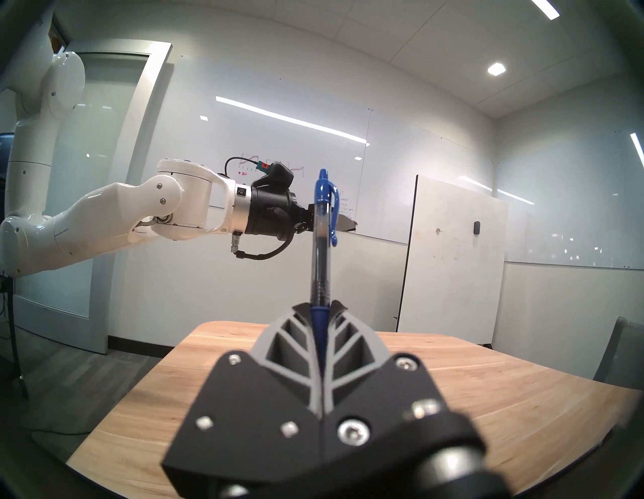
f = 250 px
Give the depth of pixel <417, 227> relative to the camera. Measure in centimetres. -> ~205.2 cm
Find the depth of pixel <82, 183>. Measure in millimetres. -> ~1545 mm
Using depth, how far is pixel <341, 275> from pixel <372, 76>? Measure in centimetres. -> ~195.8 cm
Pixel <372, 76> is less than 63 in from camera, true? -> No
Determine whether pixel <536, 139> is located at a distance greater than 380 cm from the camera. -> No
